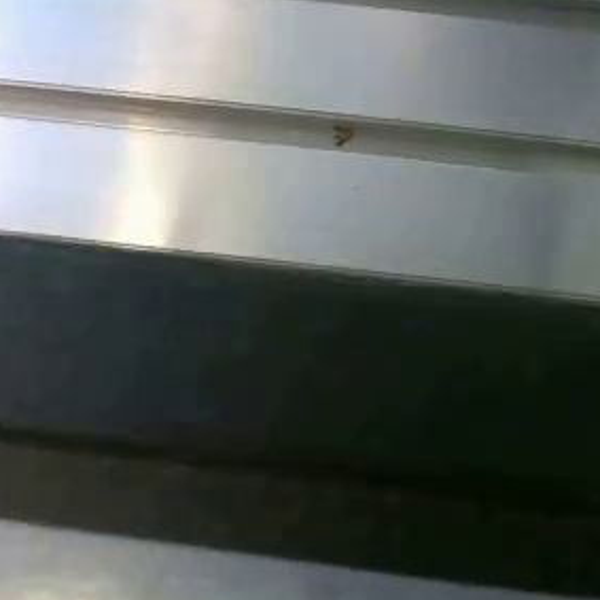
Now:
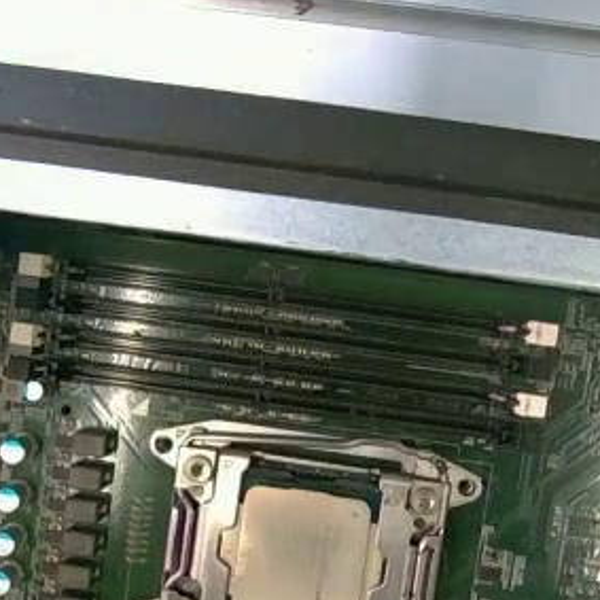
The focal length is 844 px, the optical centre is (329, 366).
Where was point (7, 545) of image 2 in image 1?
out of view
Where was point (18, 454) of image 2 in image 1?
out of view
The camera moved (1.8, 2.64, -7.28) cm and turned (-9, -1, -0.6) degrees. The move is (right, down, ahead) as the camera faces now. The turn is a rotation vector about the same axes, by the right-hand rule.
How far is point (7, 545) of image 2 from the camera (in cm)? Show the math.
In image 1: out of view, so can't triangulate
Estimated depth ~ 26.0 cm
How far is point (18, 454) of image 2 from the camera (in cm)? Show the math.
In image 1: out of view, so can't triangulate
Estimated depth ~ 25.8 cm
